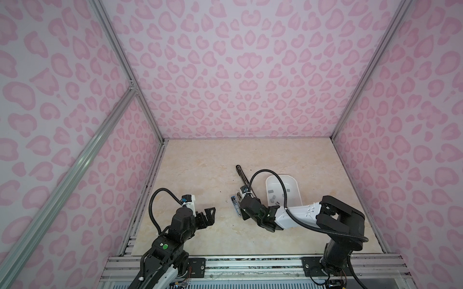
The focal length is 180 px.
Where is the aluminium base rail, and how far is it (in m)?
(372, 269), 0.744 m
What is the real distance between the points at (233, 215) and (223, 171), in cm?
26.8
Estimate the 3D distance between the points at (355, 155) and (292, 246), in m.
0.66
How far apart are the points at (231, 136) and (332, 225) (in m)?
0.90
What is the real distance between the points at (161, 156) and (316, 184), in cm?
96.1
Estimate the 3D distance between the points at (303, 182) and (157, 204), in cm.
79.8
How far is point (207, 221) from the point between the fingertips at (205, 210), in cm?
9.4
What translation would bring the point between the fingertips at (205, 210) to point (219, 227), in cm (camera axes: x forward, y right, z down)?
4.4, 5.8, 9.5
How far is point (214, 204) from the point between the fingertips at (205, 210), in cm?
12.4
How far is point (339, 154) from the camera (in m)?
1.20
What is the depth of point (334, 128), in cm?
120.8
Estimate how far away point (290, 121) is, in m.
1.17
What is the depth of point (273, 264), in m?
0.77
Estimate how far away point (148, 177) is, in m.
1.10
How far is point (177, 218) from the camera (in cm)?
59.1
